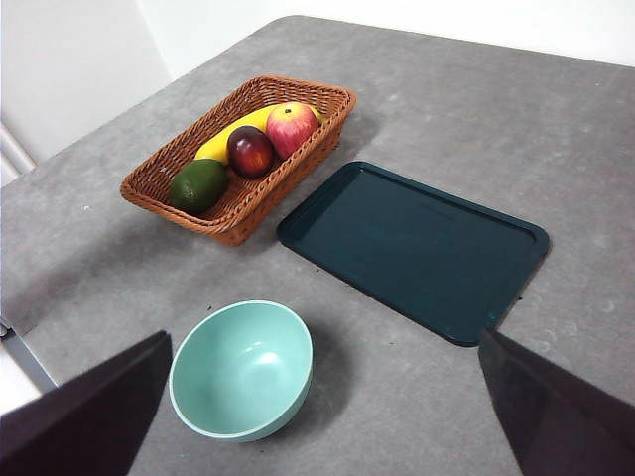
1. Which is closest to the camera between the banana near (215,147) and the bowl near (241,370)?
bowl
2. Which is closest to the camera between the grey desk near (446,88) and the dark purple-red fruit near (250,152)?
dark purple-red fruit
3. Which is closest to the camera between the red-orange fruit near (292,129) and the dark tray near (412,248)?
dark tray
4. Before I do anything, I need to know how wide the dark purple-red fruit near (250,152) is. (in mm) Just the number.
58
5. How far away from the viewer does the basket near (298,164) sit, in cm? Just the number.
53.5
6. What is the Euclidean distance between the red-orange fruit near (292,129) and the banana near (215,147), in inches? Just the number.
4.5
